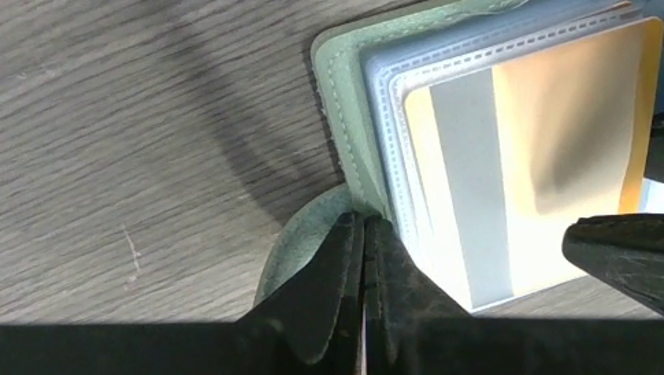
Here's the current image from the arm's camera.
[request] Am I right that pixel <121, 290> is closer to the camera than pixel <292, 49>, or not?
[reply] no
[request] How far does the camera sit from pixel <188, 311>? No need to be exact. Answer in a sentence.
[reply] The camera sees pixel <188, 311> at a depth of 165 mm.
[request] Pixel <486, 307> — depth? No need to be exact. Answer in a sentence.
[reply] Looking through the camera, pixel <486, 307> is about 175 mm away.
[request] Camera distance of pixel <568, 270>? No need to be exact. Answer in a sentence.
[reply] The distance between the camera and pixel <568, 270> comes out to 164 mm.
